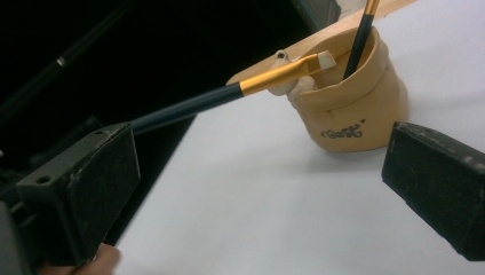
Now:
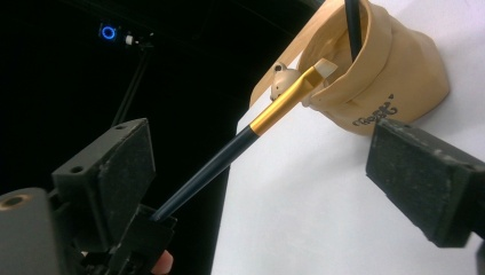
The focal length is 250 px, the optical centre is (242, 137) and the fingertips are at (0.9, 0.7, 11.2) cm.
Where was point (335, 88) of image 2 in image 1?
[323, 94]
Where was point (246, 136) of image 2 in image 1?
[231, 91]
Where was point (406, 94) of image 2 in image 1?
[374, 124]
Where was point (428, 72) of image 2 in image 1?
[396, 114]
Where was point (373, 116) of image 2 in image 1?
[341, 132]
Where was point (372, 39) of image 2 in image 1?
[370, 65]
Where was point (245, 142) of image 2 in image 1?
[228, 96]
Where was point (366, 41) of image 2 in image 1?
[365, 65]
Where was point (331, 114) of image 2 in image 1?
[307, 116]
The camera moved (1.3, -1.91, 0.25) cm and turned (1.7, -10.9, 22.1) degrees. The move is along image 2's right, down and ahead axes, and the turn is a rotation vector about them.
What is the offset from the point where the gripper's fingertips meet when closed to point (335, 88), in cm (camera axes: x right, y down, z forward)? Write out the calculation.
Same point in image 1: (323, 94)
Lens distortion: small
Corrected for the turn = (323, 94) rotated by (-1.7, 10.9, -22.1) degrees = (354, 60)
Parallax in y = 60 - 88 = -28 px
Pixels from centre = 60 - 137 = -77 px
Depth = (focal length × move down - pixels from centre × move ahead) / parallax = (250 × (-1.91) - (-77) × 0.25) / (-28) = (-477.5 - (-19.25)) / (-28) = -458.25 / (-28) = 16.4 cm
Right of the camera = (x - centre x) × depth / focal length = (335 - 242) × 16.4 / 250 = 6.1 cm
Down from the camera = (y - centre y) × depth / focal length = (88 - 137) × 16.4 / 250 = -3.2 cm
Offset = (right, down, depth) - fingertips = (6.1, -3.2, 16.4) - (0.9, 0.7, 11.2) = (5.2, -3.9, 5.2) cm
Between the fingers? no
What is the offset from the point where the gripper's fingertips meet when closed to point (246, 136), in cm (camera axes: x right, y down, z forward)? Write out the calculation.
Same point in image 1: (231, 91)
Lens distortion: small
Corrected for the turn = (231, 91) rotated by (-1.7, 10.9, -22.1) degrees = (262, 97)
Parallax in y = 97 - 136 = -39 px
Pixels from centre = 97 - 137 = -40 px
Depth = (focal length × move down - pixels from centre × move ahead) / parallax = (250 × (-1.91) - (-40) × 0.25) / (-39) = (-477.5 - (-10)) / (-39) = -467.5 / (-39) = 12.0 cm
Right of the camera = (x - centre x) × depth / focal length = (246 - 242) × 12.0 / 250 = 0.2 cm
Down from the camera = (y - centre y) × depth / focal length = (136 - 137) × 12.0 / 250 = 0.0 cm
Offset = (right, down, depth) - fingertips = (0.2, 0.0, 12.0) - (0.9, 0.7, 11.2) = (-0.7, -0.7, 0.8) cm
Between the fingers? maybe
